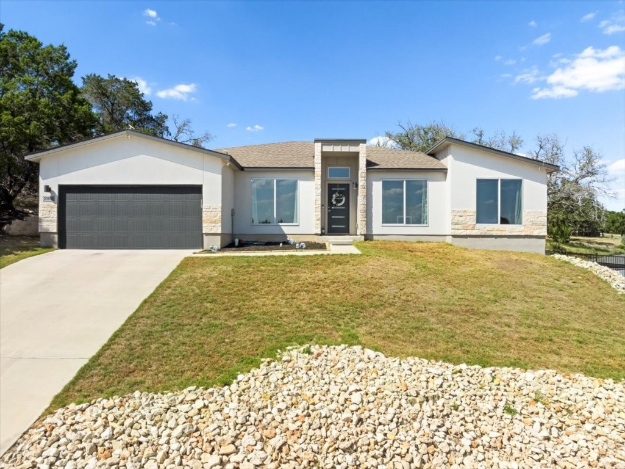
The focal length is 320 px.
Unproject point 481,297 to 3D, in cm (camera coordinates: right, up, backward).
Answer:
(403, -150, -768)

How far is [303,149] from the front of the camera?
15.9 metres

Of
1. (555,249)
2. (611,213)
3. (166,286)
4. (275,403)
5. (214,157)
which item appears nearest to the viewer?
(275,403)

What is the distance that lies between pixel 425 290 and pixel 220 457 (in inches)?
232

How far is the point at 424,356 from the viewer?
5.14 m

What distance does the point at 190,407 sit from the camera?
3.94 metres

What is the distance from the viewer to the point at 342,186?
14383 millimetres

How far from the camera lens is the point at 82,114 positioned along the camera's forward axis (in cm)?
1798

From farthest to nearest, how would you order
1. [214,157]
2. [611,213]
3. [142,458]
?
[611,213] → [214,157] → [142,458]

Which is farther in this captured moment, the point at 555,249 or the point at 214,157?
the point at 555,249

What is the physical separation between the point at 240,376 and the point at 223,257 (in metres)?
5.91

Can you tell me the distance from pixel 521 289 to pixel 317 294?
18.3 feet

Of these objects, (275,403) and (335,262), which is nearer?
(275,403)

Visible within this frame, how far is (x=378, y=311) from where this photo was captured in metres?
6.60

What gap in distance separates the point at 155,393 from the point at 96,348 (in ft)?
5.77

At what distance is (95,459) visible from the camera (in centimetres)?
329

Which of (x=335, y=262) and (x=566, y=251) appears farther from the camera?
(x=566, y=251)

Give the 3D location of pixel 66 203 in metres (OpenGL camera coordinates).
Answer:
(-9.12, 1.16, -11.92)

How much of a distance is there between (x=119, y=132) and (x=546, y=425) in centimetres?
1398

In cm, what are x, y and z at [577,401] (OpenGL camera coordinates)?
(361, -227, -438)

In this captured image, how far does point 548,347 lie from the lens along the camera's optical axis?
18.6ft

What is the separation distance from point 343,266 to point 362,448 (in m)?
5.79

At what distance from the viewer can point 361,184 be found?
13430 mm
